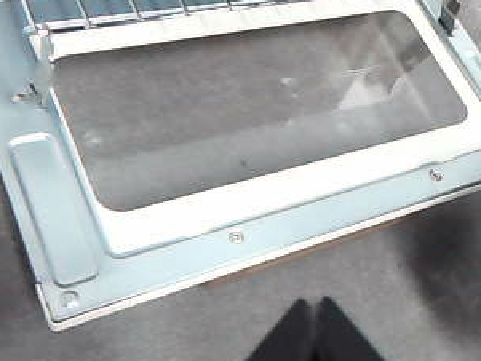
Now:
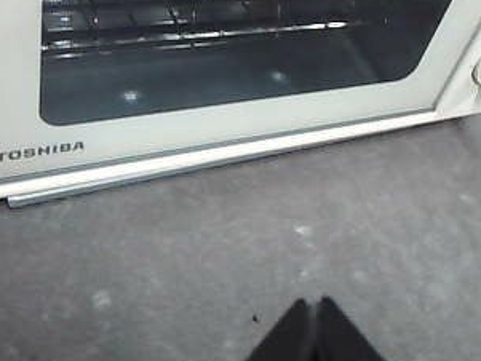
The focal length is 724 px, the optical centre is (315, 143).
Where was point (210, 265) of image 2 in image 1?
[197, 112]
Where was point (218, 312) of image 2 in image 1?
[207, 156]
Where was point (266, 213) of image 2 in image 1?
[251, 63]
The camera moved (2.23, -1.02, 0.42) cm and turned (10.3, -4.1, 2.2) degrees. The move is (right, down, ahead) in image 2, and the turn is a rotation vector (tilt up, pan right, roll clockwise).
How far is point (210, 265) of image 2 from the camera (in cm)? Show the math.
Match in image 1: (197, 112)
Lens distortion: small
With the camera's turn undone = (197, 112) rotated by (-10.3, 4.1, -2.2) degrees = (250, 246)
Shift in x = 250 - 210 = 40 px
Pixels from centre = 250 - 315 = -65 px
Depth = (focal length * move right - pixels from centre * move ahead) / shift = (724 * 2.23 - (-65) * 0.42) / 40 = (1614.52 - (-27.3)) / 40 = 1641.82 / 40 = 41.0 cm
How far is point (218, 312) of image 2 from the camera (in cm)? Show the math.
Match in image 1: (207, 156)
Lens distortion: small
With the camera's turn undone = (207, 156) rotated by (-10.3, 4.1, -2.2) degrees = (261, 291)
Shift in x = 261 - 218 = 43 px
Pixels from centre = 261 - 315 = -54 px
Depth = (focal length * move right - pixels from centre * move ahead) / shift = (724 * 2.23 - (-54) * 0.42) / 43 = (1614.52 - (-22.68)) / 43 = 1637.2 / 43 = 38.1 cm
